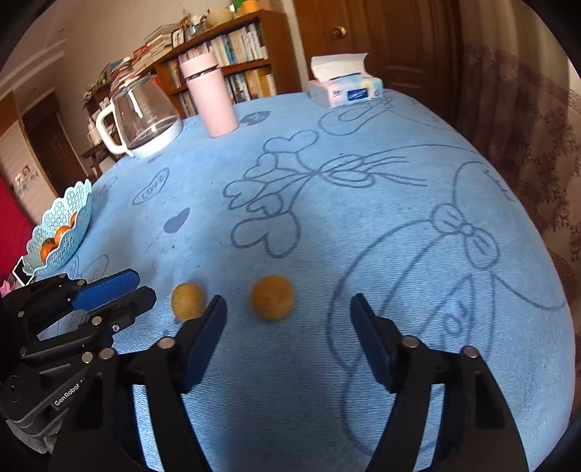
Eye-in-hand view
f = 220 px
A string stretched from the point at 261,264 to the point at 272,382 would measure 3.4 inches.
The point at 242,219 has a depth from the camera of 7.9 inches.
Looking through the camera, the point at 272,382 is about 4.2 inches away.
